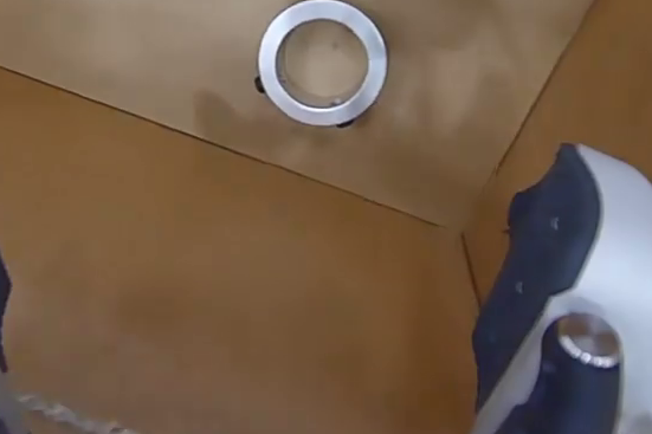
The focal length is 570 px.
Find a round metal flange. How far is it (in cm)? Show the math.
Pixel: (321, 7)
Edges: (277, 16), (368, 107)
Size in the image = sqrt((368 - 277)**2 + (107 - 16)**2) = 129 px
Actual size ~ 5.0 cm
Distance from the camera = focal length * actual size / size in the image = 570 * 5.0 / 129 = 22.1 cm
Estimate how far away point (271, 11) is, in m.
0.227
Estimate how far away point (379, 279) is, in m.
0.205
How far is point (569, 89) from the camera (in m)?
0.194
